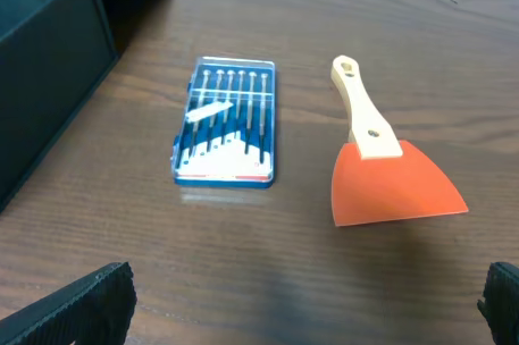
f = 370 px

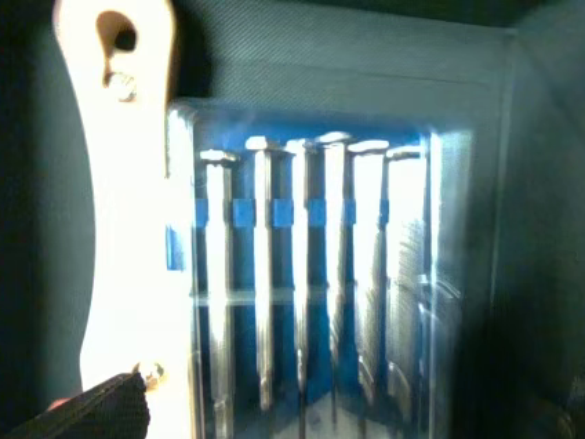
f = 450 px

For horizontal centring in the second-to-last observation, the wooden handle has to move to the left.
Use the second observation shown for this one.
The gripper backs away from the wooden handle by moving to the right.
